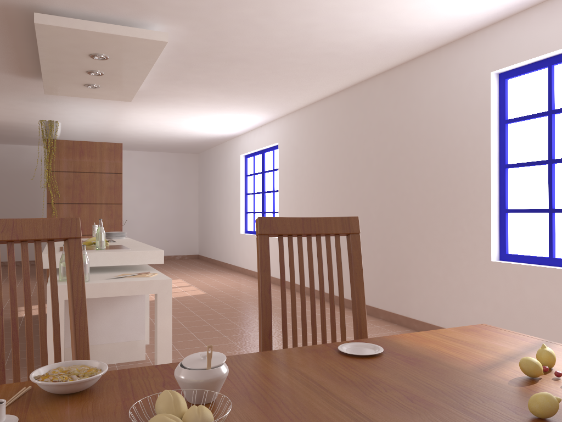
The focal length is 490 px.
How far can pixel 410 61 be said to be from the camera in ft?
14.9

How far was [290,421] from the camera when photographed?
0.78m

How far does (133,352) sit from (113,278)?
26.1 inches

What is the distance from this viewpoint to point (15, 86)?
546 centimetres

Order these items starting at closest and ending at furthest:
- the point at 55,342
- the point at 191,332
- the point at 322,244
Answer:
the point at 55,342 < the point at 191,332 < the point at 322,244

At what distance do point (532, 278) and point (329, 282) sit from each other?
96.6 inches

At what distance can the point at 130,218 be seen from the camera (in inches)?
432

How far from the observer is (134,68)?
431 centimetres

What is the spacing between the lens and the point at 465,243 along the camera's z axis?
393cm

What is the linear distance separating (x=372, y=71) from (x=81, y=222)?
401cm

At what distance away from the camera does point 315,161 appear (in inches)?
246

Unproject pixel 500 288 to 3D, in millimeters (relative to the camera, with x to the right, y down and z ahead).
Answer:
(1629, 577, 3616)

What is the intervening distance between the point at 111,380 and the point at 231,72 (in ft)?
14.2

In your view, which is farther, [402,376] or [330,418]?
[402,376]

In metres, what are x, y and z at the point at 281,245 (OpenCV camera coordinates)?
(0.00, 0.11, 1.50)

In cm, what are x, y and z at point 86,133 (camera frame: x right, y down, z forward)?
(-347, -137, 867)

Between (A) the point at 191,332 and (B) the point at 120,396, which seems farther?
(A) the point at 191,332

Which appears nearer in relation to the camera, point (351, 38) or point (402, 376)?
point (402, 376)

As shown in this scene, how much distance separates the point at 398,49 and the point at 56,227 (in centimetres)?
368

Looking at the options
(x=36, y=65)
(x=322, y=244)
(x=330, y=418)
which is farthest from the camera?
(x=322, y=244)

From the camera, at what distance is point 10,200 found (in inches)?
394

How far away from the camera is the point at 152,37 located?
361 cm

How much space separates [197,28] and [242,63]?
921mm
